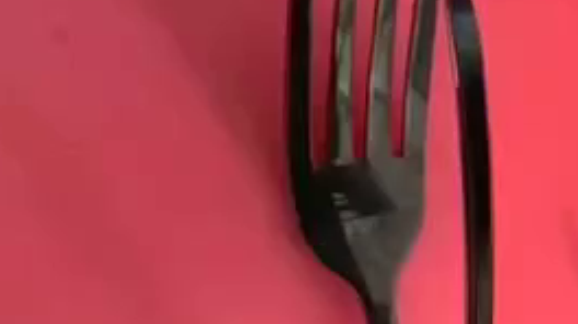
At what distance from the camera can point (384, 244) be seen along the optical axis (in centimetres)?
13.1

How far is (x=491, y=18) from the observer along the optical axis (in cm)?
13.2

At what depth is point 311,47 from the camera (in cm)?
12.6

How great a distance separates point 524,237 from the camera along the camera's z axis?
140mm

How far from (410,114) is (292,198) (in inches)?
1.03

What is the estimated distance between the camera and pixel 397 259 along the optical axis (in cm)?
13.2

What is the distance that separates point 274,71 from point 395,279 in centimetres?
4.4

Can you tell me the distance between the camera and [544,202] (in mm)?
140

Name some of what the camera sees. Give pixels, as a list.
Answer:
- thin dark utensil (474, 189)

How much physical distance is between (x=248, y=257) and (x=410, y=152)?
1.37 inches

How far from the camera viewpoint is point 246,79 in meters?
0.126

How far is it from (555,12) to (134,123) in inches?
3.13

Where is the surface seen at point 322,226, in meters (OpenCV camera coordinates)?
(0.006, 0.012, 0.130)

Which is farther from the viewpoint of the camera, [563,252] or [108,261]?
[563,252]

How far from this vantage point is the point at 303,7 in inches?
4.94

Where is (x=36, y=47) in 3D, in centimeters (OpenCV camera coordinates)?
(-3.7, -1.7, 11.8)

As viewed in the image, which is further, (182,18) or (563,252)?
(563,252)
